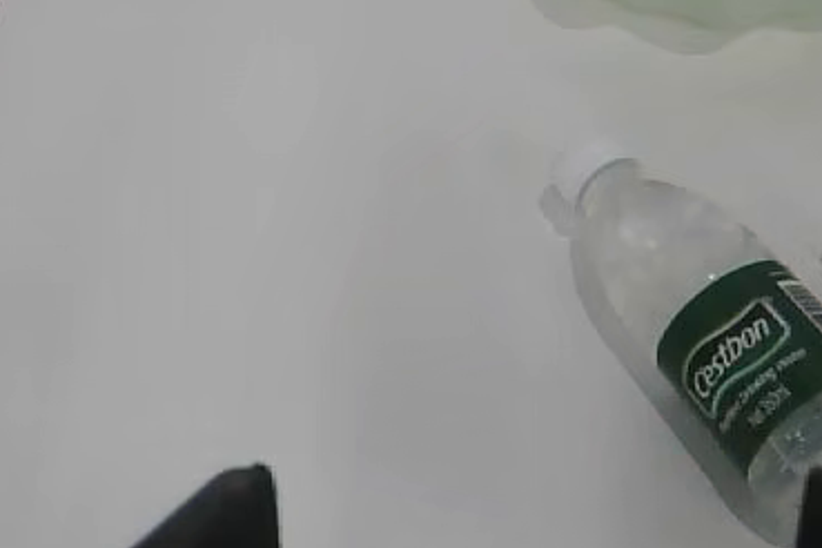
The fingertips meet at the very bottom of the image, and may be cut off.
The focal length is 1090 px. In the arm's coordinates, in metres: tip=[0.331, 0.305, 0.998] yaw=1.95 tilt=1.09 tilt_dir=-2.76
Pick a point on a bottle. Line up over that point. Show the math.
Bottle: pixel (783, 384)
Spot straight below the gripper: below the image
Gap right in the image: about 0.084 m
Gap up in the image: about 0.143 m
Image right, in the arm's axes = (cos(yaw), sin(yaw)) = (cos(1.95), sin(1.95)) = (-0.370, 0.929)
Image up, in the arm's axes = (-sin(yaw), cos(yaw)) = (-0.929, -0.370)
Move = gap right * image right + gap up * image up = 0.084 * (-0.370, 0.929) + 0.143 * (-0.929, -0.370) = (-0.164, 0.025) m
New position = tip + move = (0.331, 0.305) + (-0.164, 0.025) = (0.167, 0.330) m
Length of the move = sqrt((-0.164)^2 + 0.025^2) = 0.166 m
Lined up to begin with (within 0.02 m)? 0.166 >= 0.02, so no
